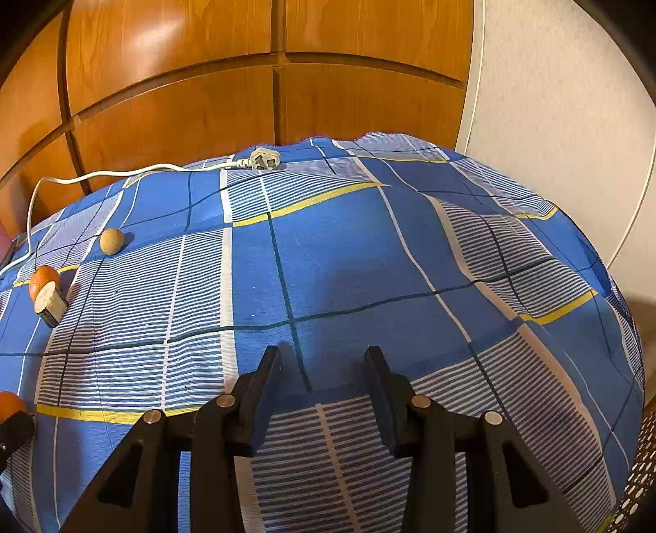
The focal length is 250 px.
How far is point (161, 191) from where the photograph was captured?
0.756 feet

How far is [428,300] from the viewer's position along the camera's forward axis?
148mm

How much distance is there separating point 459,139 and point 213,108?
0.495m

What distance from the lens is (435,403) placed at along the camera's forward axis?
0.075 meters

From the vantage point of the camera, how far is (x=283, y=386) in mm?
110

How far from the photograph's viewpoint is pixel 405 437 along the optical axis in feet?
0.214

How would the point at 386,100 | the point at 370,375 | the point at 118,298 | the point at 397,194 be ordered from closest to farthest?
the point at 370,375, the point at 118,298, the point at 397,194, the point at 386,100

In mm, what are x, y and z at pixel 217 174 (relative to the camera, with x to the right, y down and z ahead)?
(-106, -113, 222)

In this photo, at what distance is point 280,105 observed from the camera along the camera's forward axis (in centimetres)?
31.5

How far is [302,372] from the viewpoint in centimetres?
11.5

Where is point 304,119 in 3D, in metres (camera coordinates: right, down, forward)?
(-0.031, -0.270, 0.344)

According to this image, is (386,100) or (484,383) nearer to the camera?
(484,383)

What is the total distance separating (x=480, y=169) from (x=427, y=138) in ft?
0.523

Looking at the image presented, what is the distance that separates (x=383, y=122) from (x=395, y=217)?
31.3cm

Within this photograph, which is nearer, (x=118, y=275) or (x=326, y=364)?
(x=326, y=364)

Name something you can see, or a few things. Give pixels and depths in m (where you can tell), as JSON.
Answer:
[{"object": "white wall", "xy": [554, 123]}, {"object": "loose plug", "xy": [265, 159], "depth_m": 0.262}]

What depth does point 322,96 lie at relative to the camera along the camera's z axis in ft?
1.051

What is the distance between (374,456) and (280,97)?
1.418 feet
